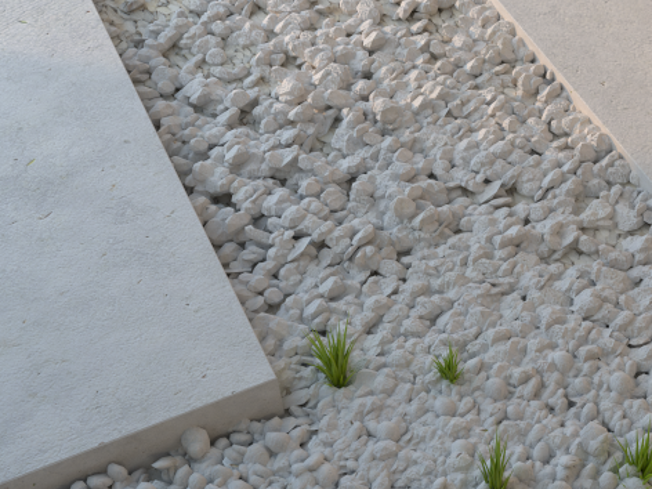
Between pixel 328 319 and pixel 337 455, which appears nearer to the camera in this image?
pixel 337 455

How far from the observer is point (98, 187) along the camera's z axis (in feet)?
7.78

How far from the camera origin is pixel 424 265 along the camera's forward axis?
7.41 feet

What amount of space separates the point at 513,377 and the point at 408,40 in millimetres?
951

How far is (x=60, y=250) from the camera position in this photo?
7.44 ft

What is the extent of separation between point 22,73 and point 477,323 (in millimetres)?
1127

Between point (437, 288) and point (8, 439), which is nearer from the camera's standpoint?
point (8, 439)

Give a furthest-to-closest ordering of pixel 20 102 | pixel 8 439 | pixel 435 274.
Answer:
pixel 20 102 > pixel 435 274 > pixel 8 439

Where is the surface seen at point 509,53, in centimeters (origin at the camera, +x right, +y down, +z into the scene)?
(40, -42, 268)

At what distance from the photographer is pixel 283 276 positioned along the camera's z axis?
2.28m

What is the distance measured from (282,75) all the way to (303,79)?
0.05m

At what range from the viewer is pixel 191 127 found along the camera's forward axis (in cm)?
254

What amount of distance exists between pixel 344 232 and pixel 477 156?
334 mm

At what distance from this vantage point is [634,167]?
7.82 ft

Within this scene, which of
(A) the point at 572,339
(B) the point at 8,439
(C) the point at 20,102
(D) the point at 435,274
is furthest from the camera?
(C) the point at 20,102

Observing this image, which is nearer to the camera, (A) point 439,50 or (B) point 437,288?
(B) point 437,288

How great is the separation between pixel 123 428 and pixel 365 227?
2.02ft

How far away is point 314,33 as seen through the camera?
273cm

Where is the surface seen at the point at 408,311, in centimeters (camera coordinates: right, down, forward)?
(15, 12, 220)

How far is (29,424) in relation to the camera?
2.01 metres

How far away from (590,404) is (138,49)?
137 cm

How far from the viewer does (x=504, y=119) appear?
2528mm

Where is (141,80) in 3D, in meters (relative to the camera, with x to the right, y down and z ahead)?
(-0.40, -0.36, 2.75)
